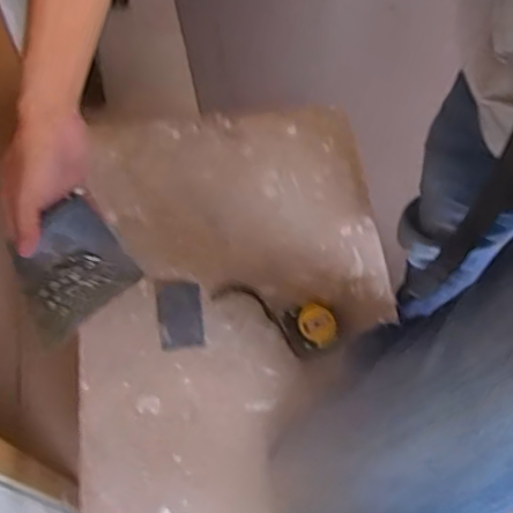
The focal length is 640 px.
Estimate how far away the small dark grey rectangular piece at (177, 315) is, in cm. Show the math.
Edges: (175, 280), (182, 348)
Physical size ≈ 9.1 cm
Size in pixels = √((182 − 175)² + (348 − 280)²) = 68 px
Distance = focal length × physical size ÷ size in pixels = 640 × 9.1 ÷ 68 = 85.6 cm
